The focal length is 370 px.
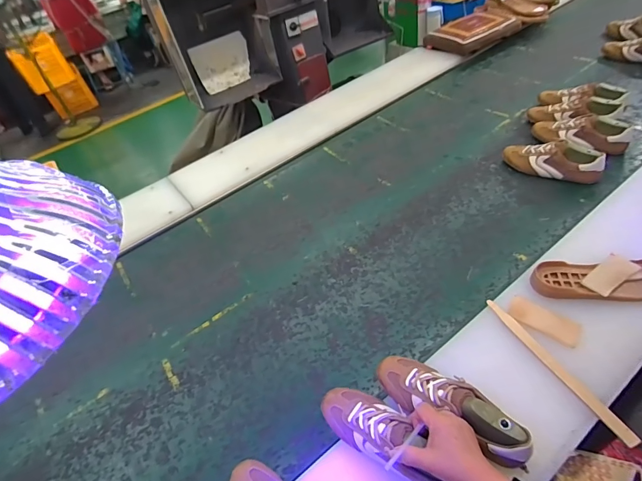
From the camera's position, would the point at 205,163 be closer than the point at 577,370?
No

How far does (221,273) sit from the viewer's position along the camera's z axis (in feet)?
3.403

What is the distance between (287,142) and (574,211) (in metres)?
0.977

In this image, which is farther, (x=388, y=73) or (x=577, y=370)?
(x=388, y=73)

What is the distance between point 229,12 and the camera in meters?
1.748

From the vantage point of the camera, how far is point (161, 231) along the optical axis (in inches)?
47.78

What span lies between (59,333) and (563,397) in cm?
75.0

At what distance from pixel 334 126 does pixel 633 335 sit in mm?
1164

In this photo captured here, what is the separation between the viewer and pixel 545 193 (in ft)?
3.425

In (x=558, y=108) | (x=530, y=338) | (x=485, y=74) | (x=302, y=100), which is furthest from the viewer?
(x=302, y=100)

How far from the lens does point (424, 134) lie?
136.8 cm

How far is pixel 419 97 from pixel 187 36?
1122 millimetres

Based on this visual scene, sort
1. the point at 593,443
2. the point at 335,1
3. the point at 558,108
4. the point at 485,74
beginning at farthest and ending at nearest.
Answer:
the point at 335,1 > the point at 485,74 > the point at 558,108 > the point at 593,443

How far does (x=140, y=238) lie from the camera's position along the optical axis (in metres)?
1.135

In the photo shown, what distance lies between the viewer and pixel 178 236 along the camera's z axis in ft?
3.914

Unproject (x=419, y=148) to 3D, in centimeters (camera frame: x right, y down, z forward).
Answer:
(34.3, -32.1, 130.1)

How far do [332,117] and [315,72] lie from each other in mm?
504

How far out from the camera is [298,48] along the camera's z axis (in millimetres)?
1813

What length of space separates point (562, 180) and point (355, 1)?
1755mm

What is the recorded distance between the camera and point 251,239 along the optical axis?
1.101 metres

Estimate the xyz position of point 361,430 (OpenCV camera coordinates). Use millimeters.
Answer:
(64, 303, 588)

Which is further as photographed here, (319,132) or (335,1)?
(335,1)

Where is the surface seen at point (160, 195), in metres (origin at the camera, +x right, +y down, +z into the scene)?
(-0.544, -0.154, 1.258)
